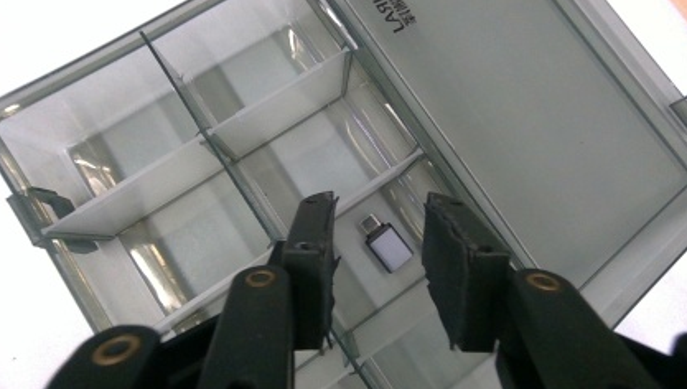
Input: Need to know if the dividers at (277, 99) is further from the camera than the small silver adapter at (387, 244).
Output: No.
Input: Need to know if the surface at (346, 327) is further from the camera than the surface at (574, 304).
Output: Yes.
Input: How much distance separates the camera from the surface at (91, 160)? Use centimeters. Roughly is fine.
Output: Approx. 17 cm.
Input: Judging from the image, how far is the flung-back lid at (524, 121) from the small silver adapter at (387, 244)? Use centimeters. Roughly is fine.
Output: Approx. 9 cm.
